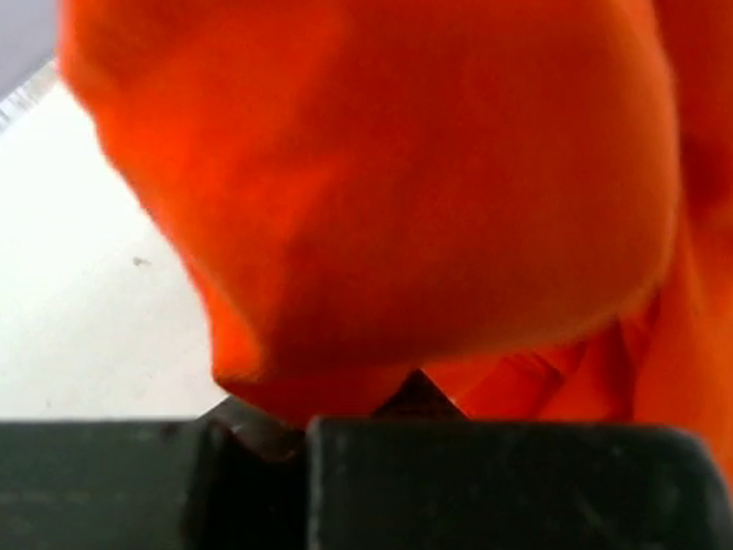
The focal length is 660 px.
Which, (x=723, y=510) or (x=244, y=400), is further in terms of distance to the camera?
(x=244, y=400)

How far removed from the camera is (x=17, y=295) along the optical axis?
0.390 m

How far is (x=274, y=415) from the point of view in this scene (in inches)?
3.33

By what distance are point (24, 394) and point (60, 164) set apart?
0.152m

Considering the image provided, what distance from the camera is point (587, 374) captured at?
0.816ft

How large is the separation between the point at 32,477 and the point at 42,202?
1.409ft

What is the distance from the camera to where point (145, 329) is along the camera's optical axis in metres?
0.358

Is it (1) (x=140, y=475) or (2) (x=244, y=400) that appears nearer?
(1) (x=140, y=475)

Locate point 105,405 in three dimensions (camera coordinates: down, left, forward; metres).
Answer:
(0.068, 0.135, 0.345)

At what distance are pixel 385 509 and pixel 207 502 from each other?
15mm

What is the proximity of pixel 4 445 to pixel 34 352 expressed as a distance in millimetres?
377

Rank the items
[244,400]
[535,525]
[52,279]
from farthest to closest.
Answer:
[52,279], [244,400], [535,525]

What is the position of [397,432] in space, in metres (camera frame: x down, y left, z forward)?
(0.008, -0.002, 0.035)

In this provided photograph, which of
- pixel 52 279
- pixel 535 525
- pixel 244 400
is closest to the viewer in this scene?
pixel 535 525

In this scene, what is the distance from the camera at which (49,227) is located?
15.96 inches

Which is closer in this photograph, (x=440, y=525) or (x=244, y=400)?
(x=440, y=525)

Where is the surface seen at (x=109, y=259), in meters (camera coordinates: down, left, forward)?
(-0.010, 0.150, 0.383)

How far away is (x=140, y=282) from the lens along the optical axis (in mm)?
371

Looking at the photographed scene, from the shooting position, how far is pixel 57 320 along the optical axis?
375mm

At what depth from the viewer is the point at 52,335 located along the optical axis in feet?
1.219

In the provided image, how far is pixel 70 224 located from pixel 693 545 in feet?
1.386

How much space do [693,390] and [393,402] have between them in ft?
0.471

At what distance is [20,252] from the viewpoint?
1.324 feet
